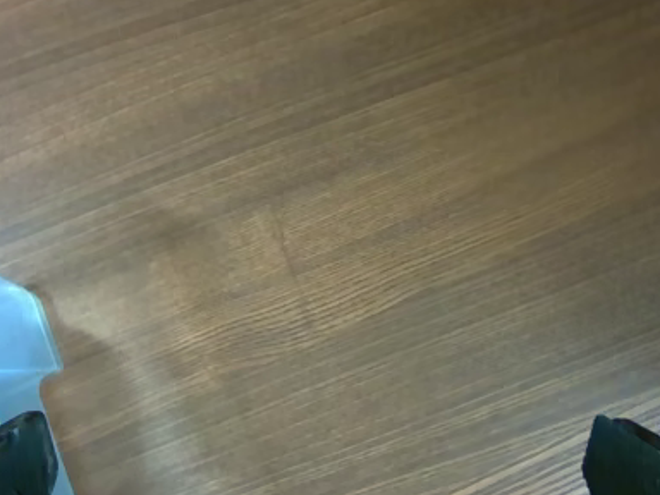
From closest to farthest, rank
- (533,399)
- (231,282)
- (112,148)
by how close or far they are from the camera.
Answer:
1. (533,399)
2. (231,282)
3. (112,148)

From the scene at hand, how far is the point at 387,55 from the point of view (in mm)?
421

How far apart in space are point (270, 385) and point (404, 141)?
0.195m

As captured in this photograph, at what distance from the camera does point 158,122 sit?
42.0 cm

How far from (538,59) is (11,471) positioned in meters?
0.426

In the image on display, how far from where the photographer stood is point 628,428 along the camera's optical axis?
8.5 cm

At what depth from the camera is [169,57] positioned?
0.433m

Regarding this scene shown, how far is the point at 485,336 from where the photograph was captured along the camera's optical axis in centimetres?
36.5

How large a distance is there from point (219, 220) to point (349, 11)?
195 millimetres

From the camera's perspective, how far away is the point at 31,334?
35.9 cm

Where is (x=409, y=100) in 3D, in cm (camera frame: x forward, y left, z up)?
(41.1, -5.9, 10.9)

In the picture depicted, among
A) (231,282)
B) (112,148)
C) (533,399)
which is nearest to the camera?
(533,399)

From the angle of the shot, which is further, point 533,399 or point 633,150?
point 633,150

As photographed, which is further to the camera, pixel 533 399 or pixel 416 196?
pixel 416 196

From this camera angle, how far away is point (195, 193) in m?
0.404

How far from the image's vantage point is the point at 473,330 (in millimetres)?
366

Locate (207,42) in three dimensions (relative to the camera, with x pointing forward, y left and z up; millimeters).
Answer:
(434, 96, 161)

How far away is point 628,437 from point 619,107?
1.243 ft

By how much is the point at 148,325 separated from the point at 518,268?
9.98 inches

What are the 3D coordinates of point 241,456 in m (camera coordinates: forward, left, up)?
(0.357, 0.056, -0.133)

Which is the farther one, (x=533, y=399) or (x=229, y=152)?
(x=229, y=152)

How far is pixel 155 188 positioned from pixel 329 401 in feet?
0.643

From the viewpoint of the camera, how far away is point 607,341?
1.179 feet
